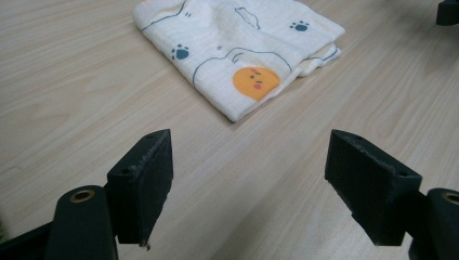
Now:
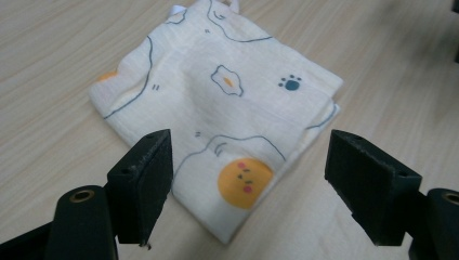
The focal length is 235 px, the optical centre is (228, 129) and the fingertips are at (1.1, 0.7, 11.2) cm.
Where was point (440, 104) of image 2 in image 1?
[430, 63]
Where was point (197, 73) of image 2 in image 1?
[224, 6]
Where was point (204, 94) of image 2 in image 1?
[228, 19]
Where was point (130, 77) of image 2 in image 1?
[169, 0]
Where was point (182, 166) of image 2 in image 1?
[204, 63]
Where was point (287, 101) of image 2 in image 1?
[296, 37]
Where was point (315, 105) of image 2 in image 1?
[320, 41]
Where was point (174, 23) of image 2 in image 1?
out of view
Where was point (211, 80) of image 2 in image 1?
[235, 11]
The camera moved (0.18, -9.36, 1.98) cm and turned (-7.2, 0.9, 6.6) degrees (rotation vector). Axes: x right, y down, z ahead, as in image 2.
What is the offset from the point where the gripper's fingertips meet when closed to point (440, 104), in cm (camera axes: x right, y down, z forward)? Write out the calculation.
Same point in image 1: (430, 63)
Lens distortion: small
With the camera's turn undone = (430, 63) rotated by (7.2, -0.9, -6.6) degrees = (423, 7)
Shift in y = 7 - 104 = -97 px
Pixels from centre = 7 - 129 = -122 px
Depth = (focal length × move down - pixels from centre × move ahead) / shift = (235 × (-9.36) - (-122) × 1.98) / (-97) = (-2199.6 - (-241.56)) / (-97) = -1958.04 / (-97) = 20.2 cm
Right of the camera ≈ 18.4 cm
Down from the camera ≈ -2.2 cm
Offset = (right, down, depth) - fingertips = (18.4, -2.2, 20.2) - (1.1, 0.7, 11.2) = (17.3, -2.9, 9.0) cm
Would closing now pinch that exact spot? no
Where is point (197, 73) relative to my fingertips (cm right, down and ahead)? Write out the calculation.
Same point in image 1: (224, 6)
Lens distortion: small
With the camera's turn undone = (224, 6) rotated by (7.2, -0.9, -6.6) degrees = (203, -33)
Shift in y = -33 - 73 = -106 px
Pixels from centre = -33 - 129 = -162 px
Depth = (focal length × move down - pixels from centre × move ahead) / shift = (235 × (-9.36) - (-162) × 1.98) / (-106) = (-2199.6 - (-320.76)) / (-106) = -1878.84 / (-106) = 17.7 cm
Right of the camera = (x - centre x) × depth / focal length = (197 - 228) × 17.7 / 235 = -2.3 cm
Down from the camera = (y - centre y) × depth / focal length = (73 - 129) × 17.7 / 235 = -4.2 cm
Offset = (right, down, depth) - fingertips = (-2.3, -4.2, 17.7) - (1.1, 0.7, 11.2) = (-3.4, -4.9, 6.5) cm
Would closing now pinch that exact spot? no
